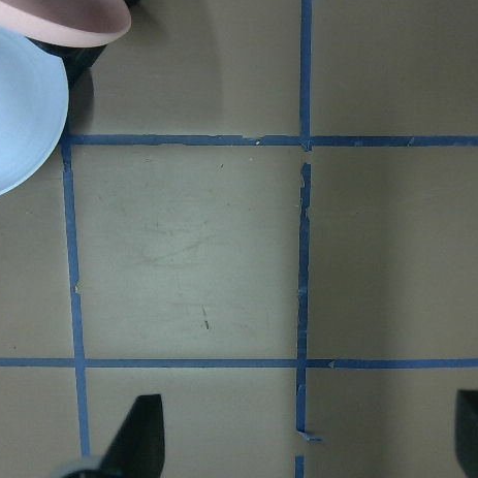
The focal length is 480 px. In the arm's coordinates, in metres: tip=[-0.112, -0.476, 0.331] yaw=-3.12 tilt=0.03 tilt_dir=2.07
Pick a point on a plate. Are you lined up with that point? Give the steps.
Plate: at (2, 90)
Spot straight below the gripper: (277, 241)
Error right in the picture ~ -0.259 m
Error up in the picture ~ 0.154 m
Picture right, in the arm's axes = (cos(yaw), sin(yaw)) = (cos(-3.12), sin(-3.12)) = (-1.000, -0.022)
Picture up, in the arm's axes = (-sin(yaw), cos(yaw)) = (0.022, -1.000)
Move = error right * picture right + error up * picture up = -0.259 * (-1.000, -0.022) + 0.154 * (0.022, -1.000) = (0.262, -0.148) m
Target = tip + move = (-0.112, -0.476) + (0.262, -0.148) = (0.150, -0.624) m
Distance to move = sqrt(0.262**2 + (-0.148)**2) = 0.301 m
Lined up (within 0.02 m)? 0.301 >= 0.02, so no
